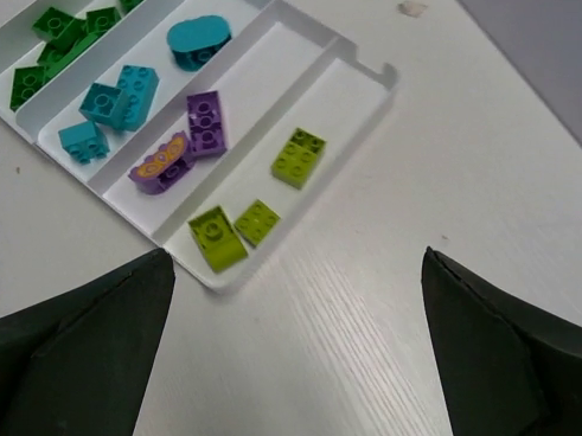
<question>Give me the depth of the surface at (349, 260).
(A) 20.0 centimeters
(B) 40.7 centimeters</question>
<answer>B</answer>
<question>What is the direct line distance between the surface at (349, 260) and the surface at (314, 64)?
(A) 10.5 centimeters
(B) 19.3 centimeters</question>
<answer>B</answer>
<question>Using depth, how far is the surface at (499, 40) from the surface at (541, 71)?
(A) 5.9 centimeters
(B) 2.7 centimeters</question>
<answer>A</answer>
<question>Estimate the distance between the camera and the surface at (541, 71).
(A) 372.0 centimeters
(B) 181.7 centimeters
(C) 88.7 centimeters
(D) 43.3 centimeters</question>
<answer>D</answer>
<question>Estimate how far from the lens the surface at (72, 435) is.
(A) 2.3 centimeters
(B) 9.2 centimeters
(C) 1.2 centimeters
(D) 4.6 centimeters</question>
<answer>B</answer>
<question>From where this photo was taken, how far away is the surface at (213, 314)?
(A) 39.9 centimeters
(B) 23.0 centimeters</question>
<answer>A</answer>
